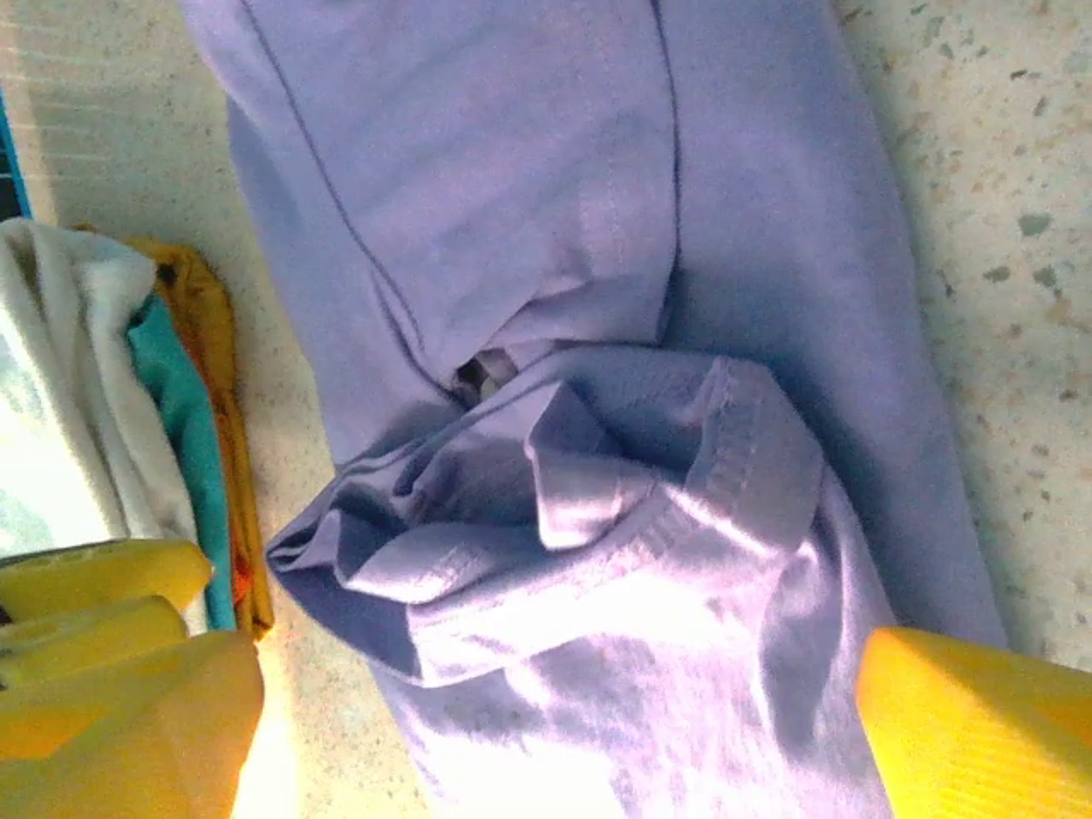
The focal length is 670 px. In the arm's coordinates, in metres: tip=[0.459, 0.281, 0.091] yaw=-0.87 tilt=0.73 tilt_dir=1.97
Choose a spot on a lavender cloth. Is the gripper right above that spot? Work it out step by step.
Lavender cloth: at (608, 589)
Spot straight below the gripper: (702, 560)
Error right in the image: about -0.018 m
Error up in the image: about -0.011 m
Image right, in the arm's axes = (cos(yaw), sin(yaw)) = (cos(-0.87), sin(-0.87)) = (0.645, -0.764)
Image up, in the arm's axes = (-sin(yaw), cos(yaw)) = (0.764, 0.645)
Move = error right * image right + error up * image up = -0.018 * (0.645, -0.764) + (-0.011) * (0.764, 0.645) = (-0.020, 0.007) m
New position = tip + move = (0.459, 0.281) + (-0.020, 0.007) = (0.439, 0.288) m
Distance to move = sqrt((-0.020)^2 + 0.007^2) = 0.021 m
Lined up (within 0.02 m)? 0.021 >= 0.02, so no
